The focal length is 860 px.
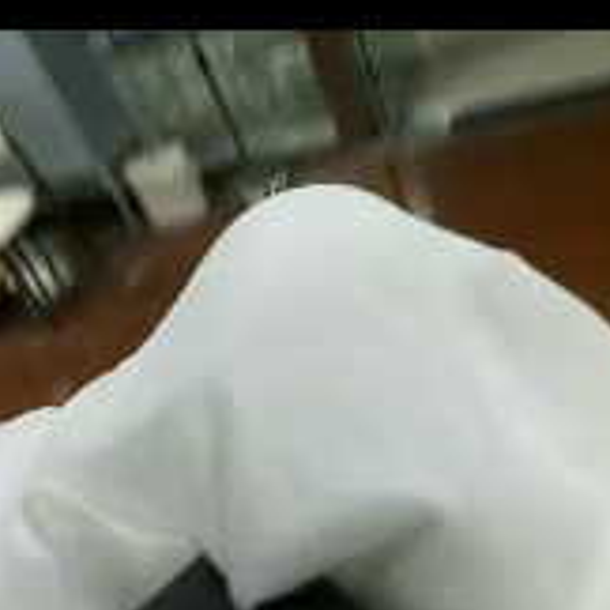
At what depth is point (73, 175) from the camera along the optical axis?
11.242 feet

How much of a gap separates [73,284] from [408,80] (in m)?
1.457

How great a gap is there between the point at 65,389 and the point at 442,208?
1170 millimetres

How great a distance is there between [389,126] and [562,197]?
923 mm

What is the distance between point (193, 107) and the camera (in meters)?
3.485

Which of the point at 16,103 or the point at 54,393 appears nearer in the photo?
the point at 54,393

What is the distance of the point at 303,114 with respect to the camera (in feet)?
11.550

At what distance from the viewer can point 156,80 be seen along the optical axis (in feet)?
11.269

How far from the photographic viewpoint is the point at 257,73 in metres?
3.429

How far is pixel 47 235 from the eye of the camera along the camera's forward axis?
3.203m

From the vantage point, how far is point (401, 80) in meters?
3.364

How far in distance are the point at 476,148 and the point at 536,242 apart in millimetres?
636

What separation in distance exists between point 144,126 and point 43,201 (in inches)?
21.43

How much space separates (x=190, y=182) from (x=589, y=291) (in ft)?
5.485

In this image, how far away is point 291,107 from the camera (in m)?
3.496

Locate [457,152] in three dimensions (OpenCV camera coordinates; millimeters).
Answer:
(465, -465, 2767)

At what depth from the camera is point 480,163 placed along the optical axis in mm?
2660

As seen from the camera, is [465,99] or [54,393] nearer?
[54,393]

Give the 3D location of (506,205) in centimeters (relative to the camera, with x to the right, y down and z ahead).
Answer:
(53.7, -26.3, 240.5)

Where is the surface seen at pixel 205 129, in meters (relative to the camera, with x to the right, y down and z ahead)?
(-0.402, -0.699, 3.527)
